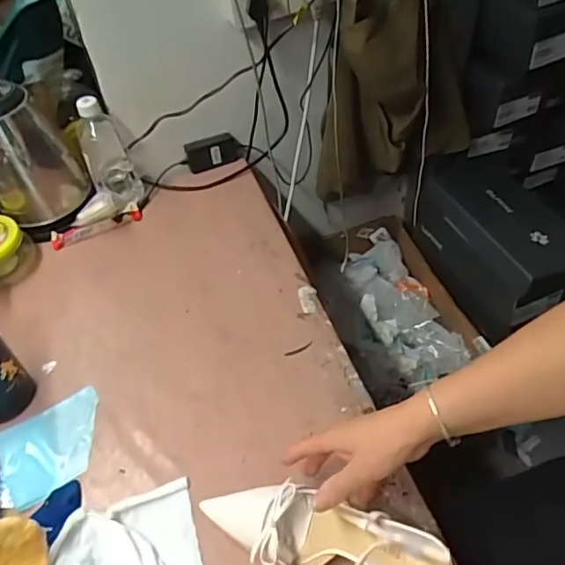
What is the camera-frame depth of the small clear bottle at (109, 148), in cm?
85.1
